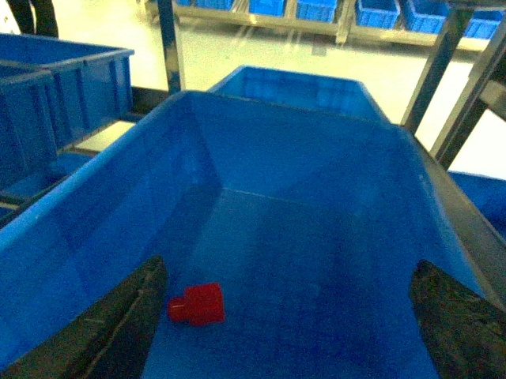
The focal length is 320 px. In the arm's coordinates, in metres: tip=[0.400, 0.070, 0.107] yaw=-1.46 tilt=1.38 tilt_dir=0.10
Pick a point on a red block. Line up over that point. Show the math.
Red block: at (198, 303)
Going straight down, the gripper lands: below the image
Error right in the image ≈ -0.061 m
Error up in the image ≈ 0.120 m
Image right, in the arm's axes = (cos(yaw), sin(yaw)) = (cos(-1.46), sin(-1.46)) = (0.111, -0.994)
Image up, in the arm's axes = (-sin(yaw), cos(yaw)) = (0.994, 0.111)
Move = error right × image right + error up × image up = -0.061 × (0.111, -0.994) + 0.120 × (0.994, 0.111) = (0.113, 0.074) m
Goal = tip + move = (0.400, 0.070) + (0.113, 0.074) = (0.513, 0.144) m
Distance to move = √(0.113² + 0.074²) = 0.135 m
Lined up to begin with (within 0.02 m)? 0.135 ≥ 0.02, so no
